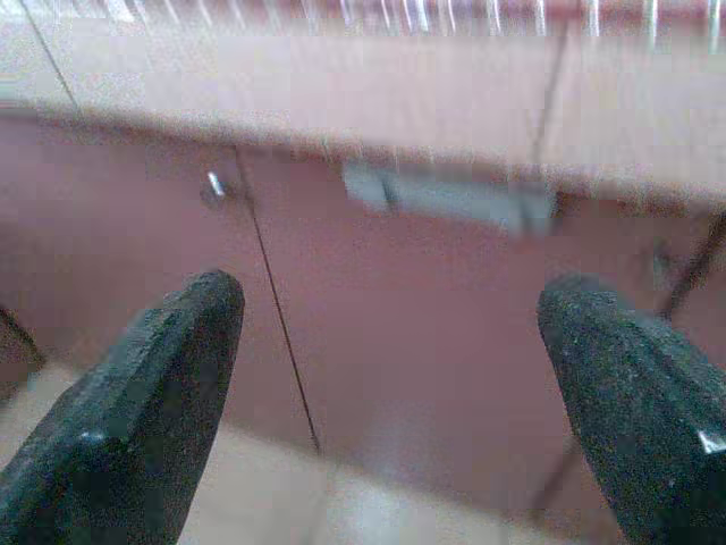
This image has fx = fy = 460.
Input: does the camera sit more than 7 in from the point at x=593, y=427
Reply YES or NO.
Output: NO
Input: Say the depth of the point at x=391, y=105. Give it in inches.
Output: 9.0 in
Input: Please report the distance between the lens and the point at x=393, y=142. Give it in inches.
Output: 9.6 in
Input: Could you figure out which of the point at x=11, y=333 and the point at x=571, y=211 is farther away?
Output: The point at x=11, y=333
Input: Is the point at x=226, y=172 in excess of 9 in from the lens? Reply YES or NO.
Output: YES
